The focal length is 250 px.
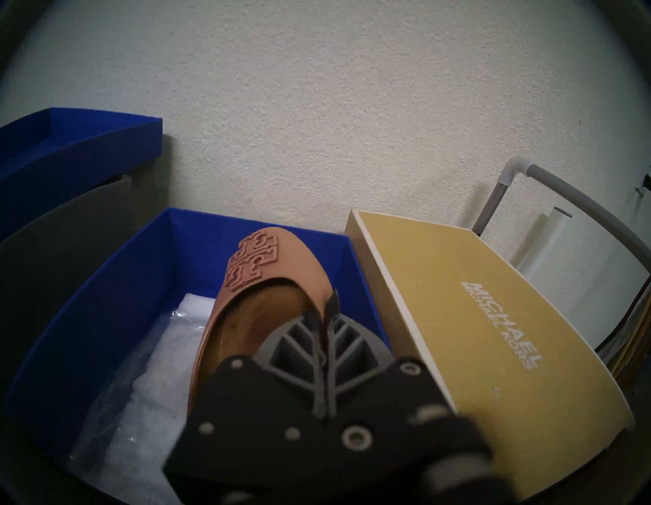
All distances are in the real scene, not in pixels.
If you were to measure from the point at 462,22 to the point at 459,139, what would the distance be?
122 millimetres

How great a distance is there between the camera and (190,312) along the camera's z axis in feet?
0.688

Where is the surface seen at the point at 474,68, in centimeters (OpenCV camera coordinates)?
(15.9, -18.6, 22.0)

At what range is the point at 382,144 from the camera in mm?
261

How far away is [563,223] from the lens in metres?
0.289

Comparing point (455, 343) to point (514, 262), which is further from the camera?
point (514, 262)

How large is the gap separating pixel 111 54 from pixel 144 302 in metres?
0.246

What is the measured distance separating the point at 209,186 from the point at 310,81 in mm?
154

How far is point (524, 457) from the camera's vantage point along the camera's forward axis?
2.69 inches

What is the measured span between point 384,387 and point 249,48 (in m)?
0.272

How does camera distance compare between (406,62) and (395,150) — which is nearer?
(406,62)

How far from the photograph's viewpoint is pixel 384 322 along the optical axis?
145 mm

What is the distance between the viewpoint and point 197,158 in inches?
9.97

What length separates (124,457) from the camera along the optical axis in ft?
0.344

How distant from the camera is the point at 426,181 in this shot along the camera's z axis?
0.289m

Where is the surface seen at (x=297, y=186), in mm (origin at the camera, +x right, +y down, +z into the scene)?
(-28, -70, 280)

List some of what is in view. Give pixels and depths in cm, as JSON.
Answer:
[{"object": "blue box", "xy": [106, 292], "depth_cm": 12.6}]
